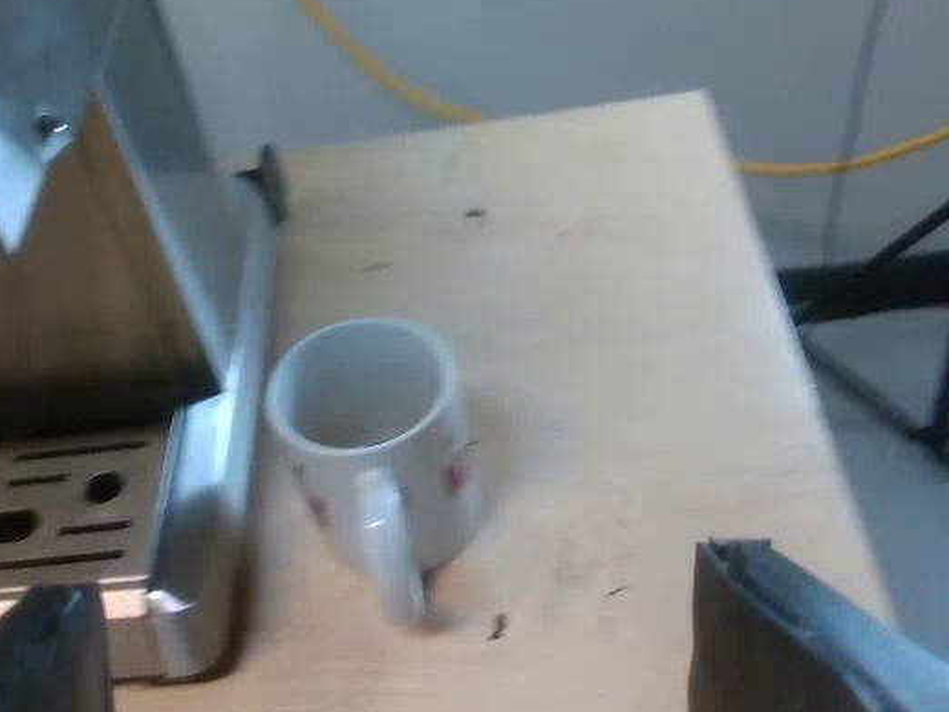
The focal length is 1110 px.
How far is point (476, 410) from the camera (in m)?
0.582
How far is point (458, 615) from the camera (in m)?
0.498
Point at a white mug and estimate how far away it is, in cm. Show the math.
Position in the image: (366, 409)
Opposite edges: (332, 324), (440, 565)
Size in pixels = √((440 - 332)² + (565 - 324)²) = 264 px
Real size ≈ 12.1 cm
Distance from the camera = focal length · real size / size in pixels = 1110 · 12.1 / 264 = 50.9 cm
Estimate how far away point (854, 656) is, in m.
0.085
